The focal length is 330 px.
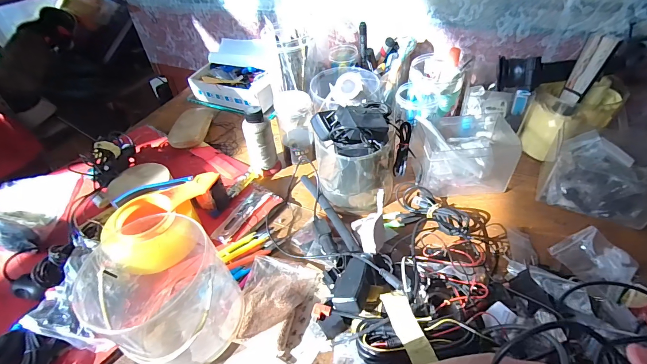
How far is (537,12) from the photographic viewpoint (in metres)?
0.548

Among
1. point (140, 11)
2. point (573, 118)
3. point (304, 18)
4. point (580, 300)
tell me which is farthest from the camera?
point (140, 11)

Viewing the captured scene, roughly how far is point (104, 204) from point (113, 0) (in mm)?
1361

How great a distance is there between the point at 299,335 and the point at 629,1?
2.233 ft

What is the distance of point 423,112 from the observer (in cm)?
59.2

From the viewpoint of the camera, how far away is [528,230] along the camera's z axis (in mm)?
475

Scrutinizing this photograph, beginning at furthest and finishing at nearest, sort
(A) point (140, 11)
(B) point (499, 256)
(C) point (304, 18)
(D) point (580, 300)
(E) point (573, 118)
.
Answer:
(A) point (140, 11), (C) point (304, 18), (E) point (573, 118), (B) point (499, 256), (D) point (580, 300)

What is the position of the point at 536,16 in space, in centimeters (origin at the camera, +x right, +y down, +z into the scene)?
(36.1, -28.0, 55.2)

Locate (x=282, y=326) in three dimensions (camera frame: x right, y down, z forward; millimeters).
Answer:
(-48, 168, 379)

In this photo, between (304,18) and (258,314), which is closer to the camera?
(258,314)

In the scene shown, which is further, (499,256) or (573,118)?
(573,118)

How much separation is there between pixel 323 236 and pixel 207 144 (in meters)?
0.357

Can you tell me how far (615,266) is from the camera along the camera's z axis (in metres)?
0.402

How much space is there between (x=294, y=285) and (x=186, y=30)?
2.538ft

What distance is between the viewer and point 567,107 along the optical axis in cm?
51.6

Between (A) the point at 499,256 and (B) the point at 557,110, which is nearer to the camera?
(A) the point at 499,256

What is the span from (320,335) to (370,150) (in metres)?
0.241

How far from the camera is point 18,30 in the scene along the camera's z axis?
1382 mm

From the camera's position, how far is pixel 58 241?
0.524m

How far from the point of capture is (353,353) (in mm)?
354

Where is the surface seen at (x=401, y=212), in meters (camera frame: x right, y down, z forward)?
(0.124, 0.049, 0.518)

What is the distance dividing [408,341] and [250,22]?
750 millimetres

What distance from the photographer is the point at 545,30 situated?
1.839 ft
